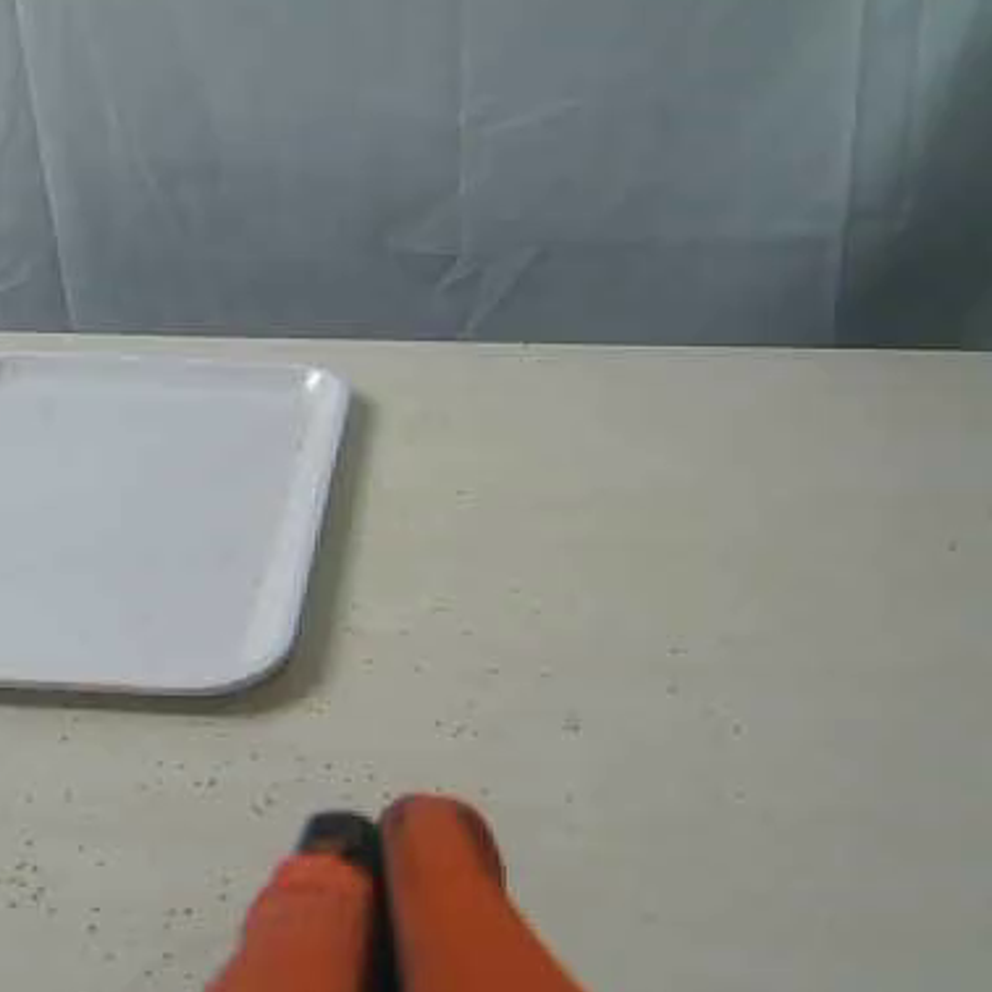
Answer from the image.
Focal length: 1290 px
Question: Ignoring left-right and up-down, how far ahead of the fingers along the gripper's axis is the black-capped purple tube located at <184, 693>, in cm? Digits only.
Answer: Black-capped purple tube not found

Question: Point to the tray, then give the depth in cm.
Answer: <61, 523>, 52.1 cm

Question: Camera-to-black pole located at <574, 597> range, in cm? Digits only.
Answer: No black pole in this image

